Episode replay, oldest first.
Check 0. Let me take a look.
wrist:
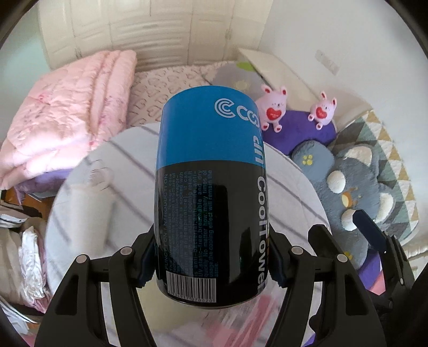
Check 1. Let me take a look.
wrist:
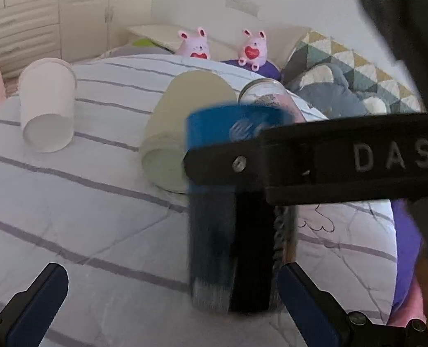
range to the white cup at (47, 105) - 188 millimetres.
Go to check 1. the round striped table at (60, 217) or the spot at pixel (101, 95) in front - The round striped table at (60, 217).
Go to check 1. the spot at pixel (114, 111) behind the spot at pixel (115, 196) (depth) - 85 millimetres.
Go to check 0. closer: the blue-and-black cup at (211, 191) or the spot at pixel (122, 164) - The blue-and-black cup at (211, 191).
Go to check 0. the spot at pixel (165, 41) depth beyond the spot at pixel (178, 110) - 1100 millimetres.
